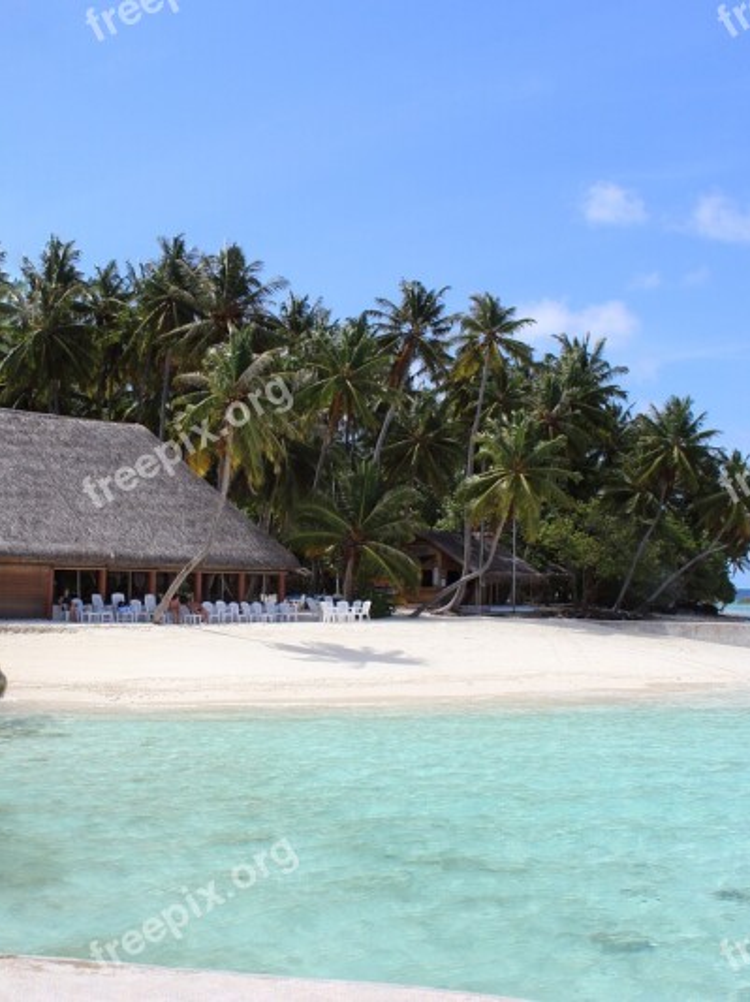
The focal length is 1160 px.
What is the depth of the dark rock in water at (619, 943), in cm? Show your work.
Endpoints: (592, 941), (653, 943)
Physical size: about 33.2 cm
Size in the image = sqrt((653 - 592)^2 + (943 - 941)^2) = 61 px
Depth = focal length * physical size / size in the image = 1160 * 33.2 / 61 = 631.3 cm
